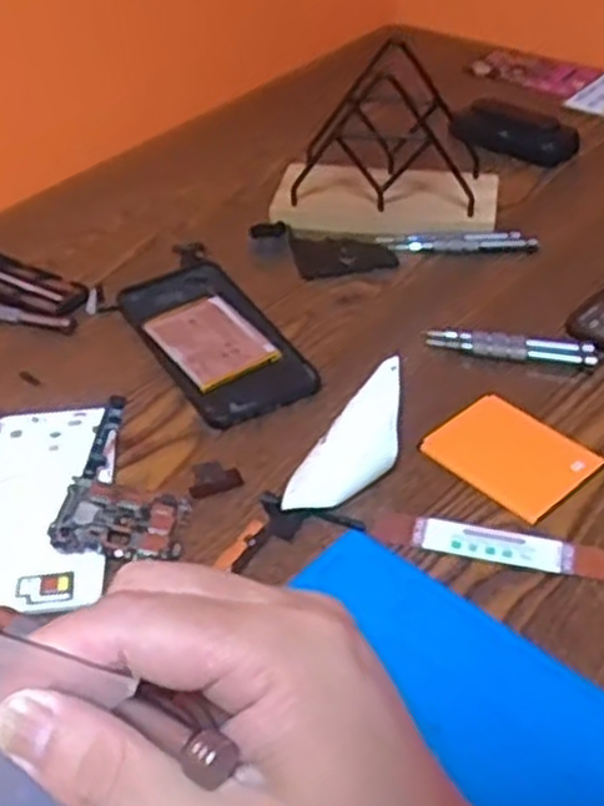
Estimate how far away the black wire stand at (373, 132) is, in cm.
69.7
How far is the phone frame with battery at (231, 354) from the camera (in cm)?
61.2
